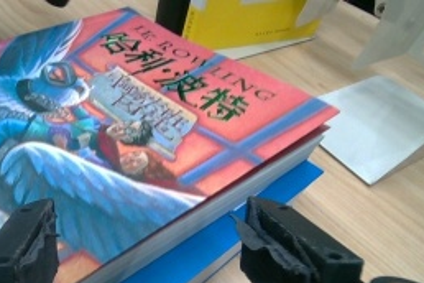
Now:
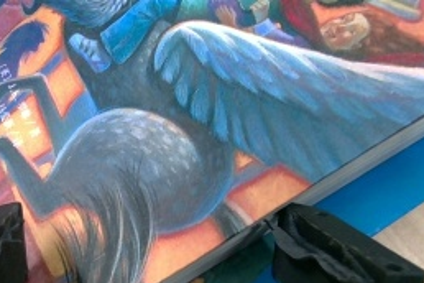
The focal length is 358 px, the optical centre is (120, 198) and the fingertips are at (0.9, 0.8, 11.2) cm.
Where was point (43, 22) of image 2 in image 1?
out of view
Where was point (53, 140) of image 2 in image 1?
out of view
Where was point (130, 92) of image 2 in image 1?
out of view
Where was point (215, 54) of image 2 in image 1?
[48, 167]
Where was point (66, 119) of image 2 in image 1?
out of view
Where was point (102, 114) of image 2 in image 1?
out of view
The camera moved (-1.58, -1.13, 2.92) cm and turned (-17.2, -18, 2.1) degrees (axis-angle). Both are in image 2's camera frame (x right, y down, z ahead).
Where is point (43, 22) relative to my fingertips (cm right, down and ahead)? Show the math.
Match in image 1: out of view, so can't triangulate
Depth ~ 14.1 cm
Right of the camera = (x - centre x) * depth / focal length = (43 - 120) * 14.1 / 358 = -3.0 cm
Down from the camera = (y - centre y) * depth / focal length = (22 - 198) * 14.1 / 358 = -6.9 cm
Offset = (right, down, depth) - fingertips = (-3.0, -6.9, 14.1) - (0.9, 0.8, 11.2) = (-3.9, -7.7, 2.9) cm
If I closed now, would that point be between the fingertips? no
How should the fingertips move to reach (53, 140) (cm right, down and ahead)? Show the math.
Match in image 1: out of view, so can't triangulate
Depth ~ 11.8 cm
Right of the camera = (x - centre x) * depth / focal length = (53 - 120) * 11.8 / 358 = -2.2 cm
Down from the camera = (y - centre y) * depth / focal length = (140 - 198) * 11.8 / 358 = -1.9 cm
Offset = (right, down, depth) - fingertips = (-2.2, -1.9, 11.8) - (0.9, 0.8, 11.2) = (-3.1, -2.7, 0.6) cm
If I closed now, would that point be between the fingertips? no
